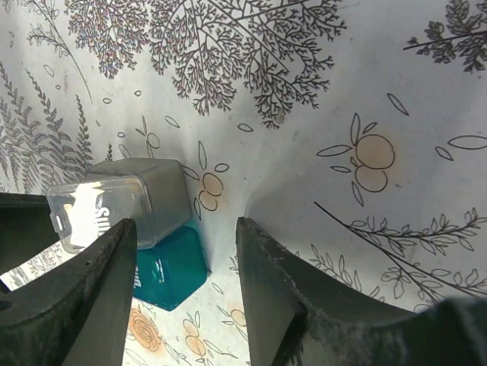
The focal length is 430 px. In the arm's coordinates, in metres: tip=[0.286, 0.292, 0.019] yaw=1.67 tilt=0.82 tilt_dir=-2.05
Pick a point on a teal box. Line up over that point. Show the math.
Teal box: pixel (170, 270)
Spot straight below the gripper: (214, 209)
Offset right in the picture: about -0.003 m
Offset up in the picture: about -0.018 m
Picture right, in the arm's axes = (cos(yaw), sin(yaw)) = (cos(1.67), sin(1.67)) = (-0.099, 0.995)
Picture up, in the arm's axes = (-sin(yaw), cos(yaw)) = (-0.995, -0.099)
Move = offset right * picture right + offset up * picture up = -0.003 * (-0.099, 0.995) + (-0.018) * (-0.995, -0.099) = (0.018, -0.001) m
Goal = tip + move = (0.286, 0.292) + (0.018, -0.001) = (0.304, 0.291) m
Length of the move = sqrt(0.018^2 + (-0.001)^2) = 0.018 m
Already lined up (within 0.02 m)? 0.018 < 0.02, so yes
